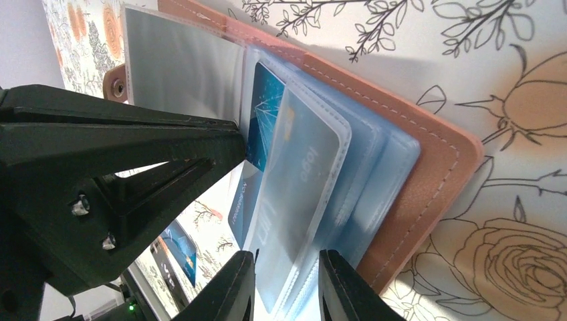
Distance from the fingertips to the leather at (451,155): 59 mm.
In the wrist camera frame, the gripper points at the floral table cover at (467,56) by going up.
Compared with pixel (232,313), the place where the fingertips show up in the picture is higher.
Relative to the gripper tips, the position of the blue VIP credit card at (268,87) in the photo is higher.
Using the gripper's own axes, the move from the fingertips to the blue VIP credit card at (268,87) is 8 mm left, 53 mm up and 29 mm forward.
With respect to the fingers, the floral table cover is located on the right.
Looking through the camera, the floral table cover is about 63 mm away.
